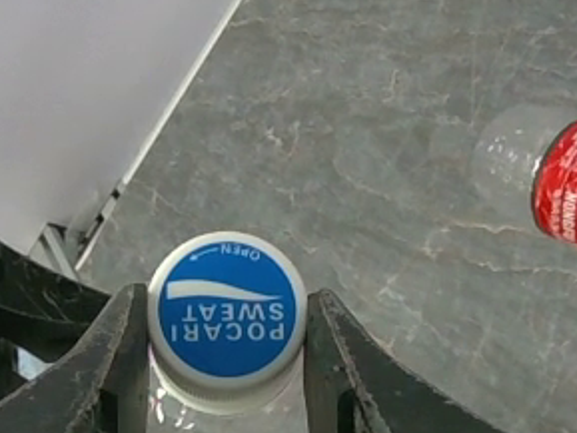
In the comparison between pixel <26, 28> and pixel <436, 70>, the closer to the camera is pixel <436, 70>.
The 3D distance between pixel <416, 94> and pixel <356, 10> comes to 9.6 cm.
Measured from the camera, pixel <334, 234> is 52.5 cm away.
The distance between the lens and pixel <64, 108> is 71.5 cm.
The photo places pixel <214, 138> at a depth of 63.8 cm.
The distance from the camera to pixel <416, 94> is 50.9 cm.
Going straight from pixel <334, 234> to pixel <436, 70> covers 12.4 cm.
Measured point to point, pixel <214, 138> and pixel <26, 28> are 19.0 cm apart.
